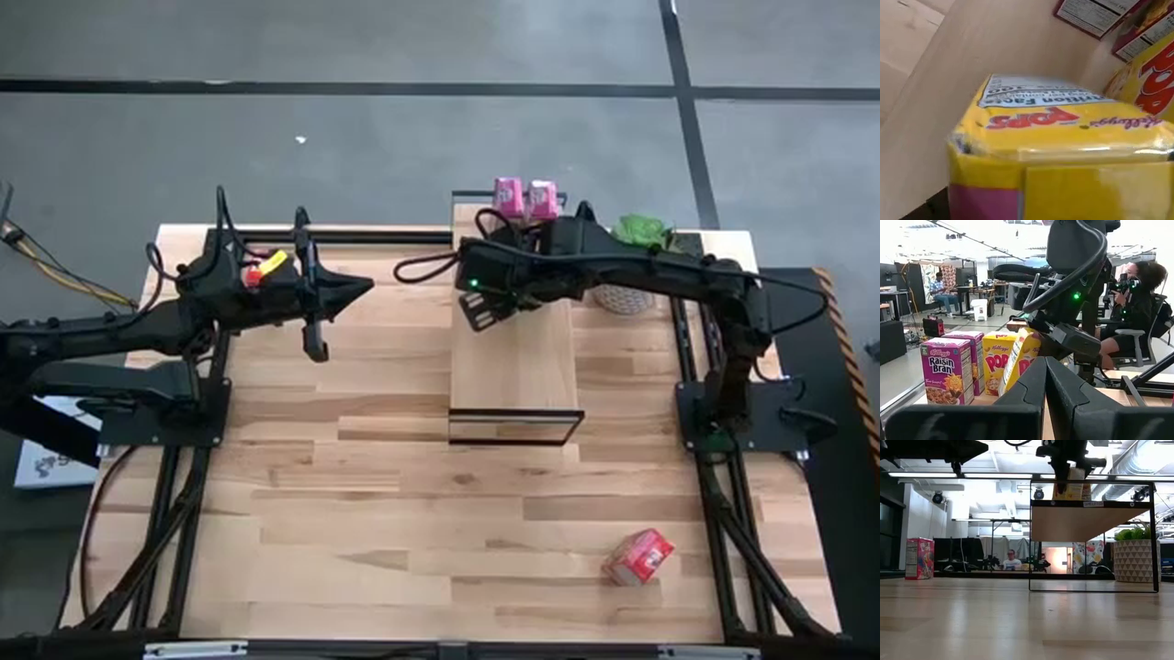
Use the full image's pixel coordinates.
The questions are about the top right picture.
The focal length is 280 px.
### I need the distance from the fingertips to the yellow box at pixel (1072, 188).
About 6.0 centimetres

